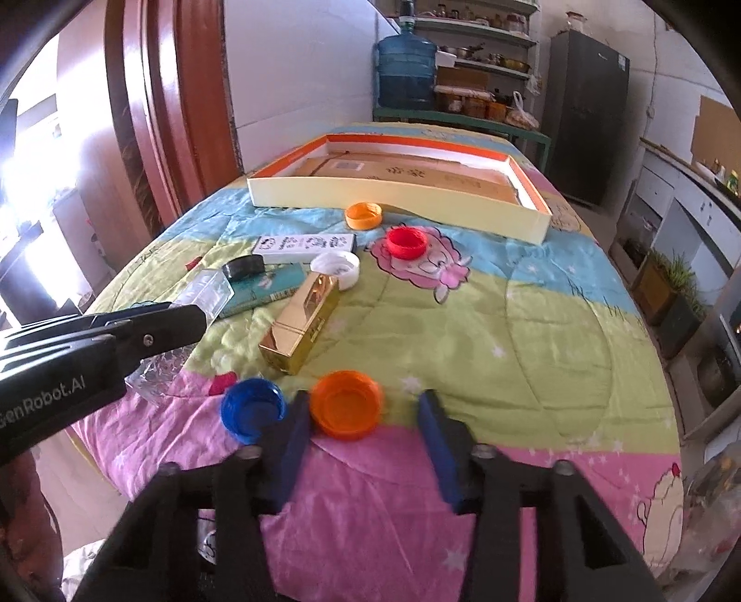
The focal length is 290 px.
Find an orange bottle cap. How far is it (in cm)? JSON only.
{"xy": [346, 402], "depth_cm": 12.2}
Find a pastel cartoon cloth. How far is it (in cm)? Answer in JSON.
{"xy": [533, 348], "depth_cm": 14.5}
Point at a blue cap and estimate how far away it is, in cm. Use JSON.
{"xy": [253, 404], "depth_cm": 12.3}
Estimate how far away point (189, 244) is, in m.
0.228
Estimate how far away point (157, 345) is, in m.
0.095
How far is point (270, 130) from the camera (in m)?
0.409
